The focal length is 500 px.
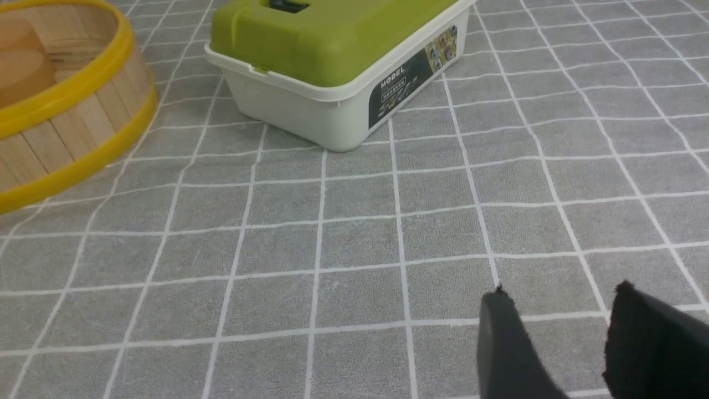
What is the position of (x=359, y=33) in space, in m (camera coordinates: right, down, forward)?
(-0.003, -0.110, 0.316)

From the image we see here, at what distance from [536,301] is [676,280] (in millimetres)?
69

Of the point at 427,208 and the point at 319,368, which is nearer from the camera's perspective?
the point at 319,368

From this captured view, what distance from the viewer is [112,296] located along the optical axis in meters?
0.289

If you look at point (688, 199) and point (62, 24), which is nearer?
point (688, 199)

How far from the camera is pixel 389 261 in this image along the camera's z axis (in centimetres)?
28.1

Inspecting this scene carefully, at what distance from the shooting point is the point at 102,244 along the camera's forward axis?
324 mm

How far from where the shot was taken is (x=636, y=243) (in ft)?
0.885

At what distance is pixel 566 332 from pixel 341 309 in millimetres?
110

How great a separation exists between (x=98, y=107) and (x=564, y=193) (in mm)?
329

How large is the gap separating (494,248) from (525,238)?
0.019m

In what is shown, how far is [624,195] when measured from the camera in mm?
298

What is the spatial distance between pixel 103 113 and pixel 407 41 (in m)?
0.230

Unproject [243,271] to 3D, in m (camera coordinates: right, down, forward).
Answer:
(-0.070, 0.036, 0.290)

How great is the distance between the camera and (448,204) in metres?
0.309

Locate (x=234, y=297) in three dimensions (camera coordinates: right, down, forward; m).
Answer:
(-0.072, 0.049, 0.277)

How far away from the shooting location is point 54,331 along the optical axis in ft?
0.904

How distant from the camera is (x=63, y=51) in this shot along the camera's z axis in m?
0.450

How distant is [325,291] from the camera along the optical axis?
0.889 ft

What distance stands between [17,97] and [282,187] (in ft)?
0.686

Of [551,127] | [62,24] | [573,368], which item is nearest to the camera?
[573,368]

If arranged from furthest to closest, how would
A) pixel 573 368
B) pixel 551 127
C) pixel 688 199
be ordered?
pixel 551 127 > pixel 688 199 > pixel 573 368

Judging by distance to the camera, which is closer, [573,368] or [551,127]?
[573,368]
